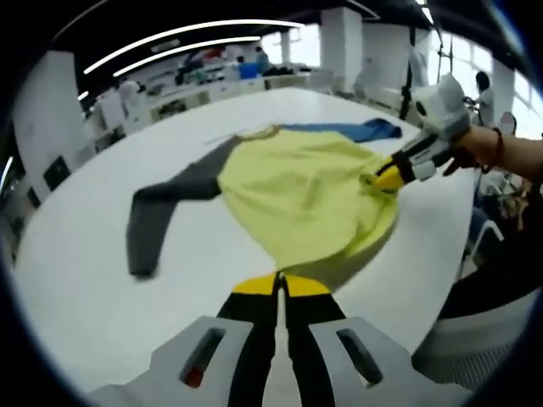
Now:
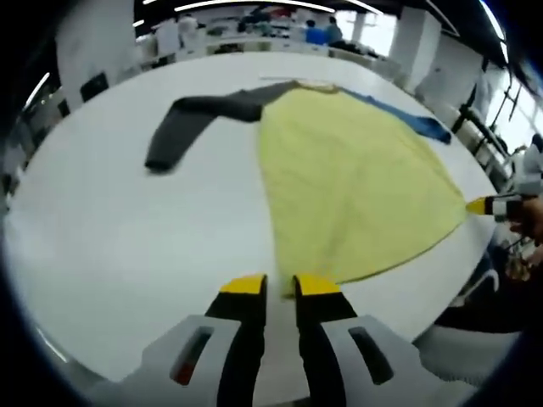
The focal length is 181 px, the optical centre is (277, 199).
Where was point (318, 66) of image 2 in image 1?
[256, 106]
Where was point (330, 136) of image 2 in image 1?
[284, 191]
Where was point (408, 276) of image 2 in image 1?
[393, 293]
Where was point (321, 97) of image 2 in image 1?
[265, 144]
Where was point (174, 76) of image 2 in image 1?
[126, 157]
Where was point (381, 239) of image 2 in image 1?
[357, 274]
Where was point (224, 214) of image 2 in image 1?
[215, 301]
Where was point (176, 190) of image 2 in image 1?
[168, 289]
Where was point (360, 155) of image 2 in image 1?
[316, 199]
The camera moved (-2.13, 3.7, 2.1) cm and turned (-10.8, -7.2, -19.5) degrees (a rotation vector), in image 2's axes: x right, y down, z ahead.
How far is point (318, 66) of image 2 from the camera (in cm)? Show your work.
Same point in image 1: (256, 106)
Lens distortion: too large to triangulate
Estimated depth ≈ 58.4 cm
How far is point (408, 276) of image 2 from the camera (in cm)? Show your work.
Same point in image 1: (393, 293)
Lens distortion: too large to triangulate
Estimated depth ≈ 13.0 cm
